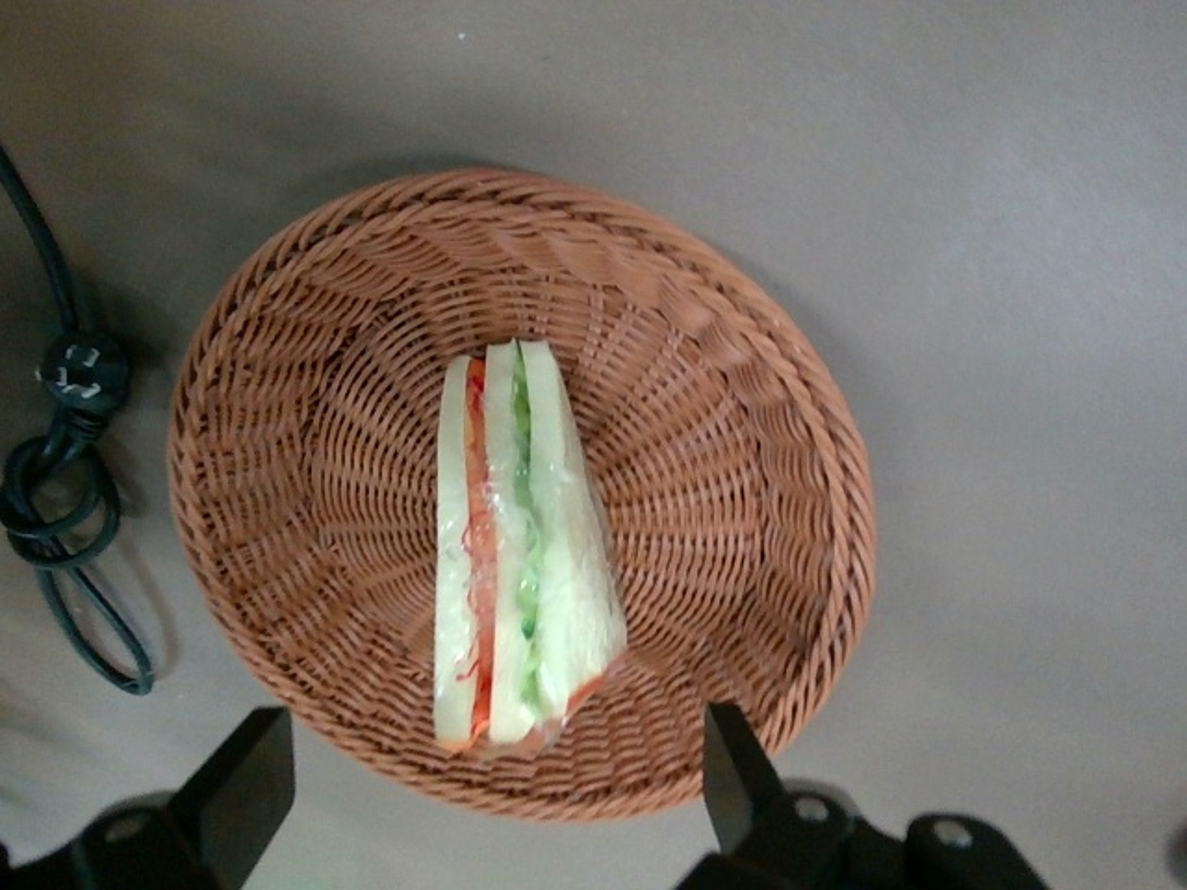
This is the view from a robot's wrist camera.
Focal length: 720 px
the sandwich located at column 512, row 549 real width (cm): 6.4
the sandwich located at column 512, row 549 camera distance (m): 0.252
